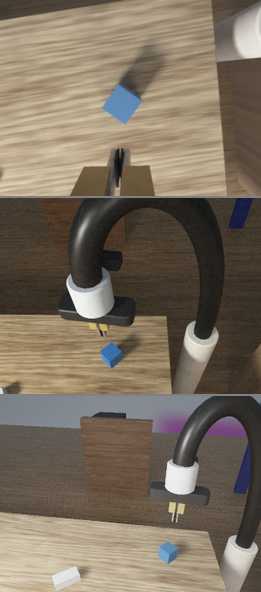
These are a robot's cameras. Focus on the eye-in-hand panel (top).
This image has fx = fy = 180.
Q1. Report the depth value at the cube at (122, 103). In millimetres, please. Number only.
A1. 254

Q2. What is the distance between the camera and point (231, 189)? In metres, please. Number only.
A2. 0.99

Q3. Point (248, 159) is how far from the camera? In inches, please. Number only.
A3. 34

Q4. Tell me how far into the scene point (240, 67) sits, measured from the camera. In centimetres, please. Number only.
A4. 81

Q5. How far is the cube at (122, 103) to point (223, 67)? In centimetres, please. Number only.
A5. 81

